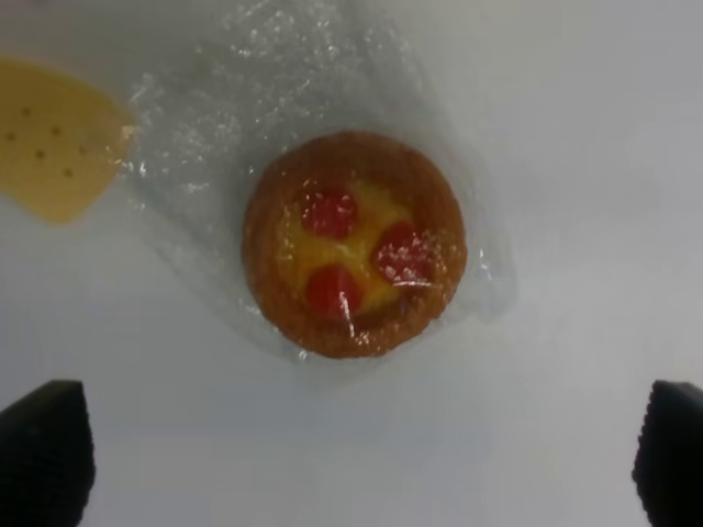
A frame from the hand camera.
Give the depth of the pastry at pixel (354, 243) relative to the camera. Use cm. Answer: I'd estimate 21.0cm.
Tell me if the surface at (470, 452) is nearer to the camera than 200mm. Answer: No
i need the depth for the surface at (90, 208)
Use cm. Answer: Roughly 23.8cm from the viewpoint.
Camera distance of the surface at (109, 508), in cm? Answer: That's 26.5cm.
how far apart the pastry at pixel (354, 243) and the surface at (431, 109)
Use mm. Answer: Around 58mm.
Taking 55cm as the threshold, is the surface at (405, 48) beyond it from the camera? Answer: No
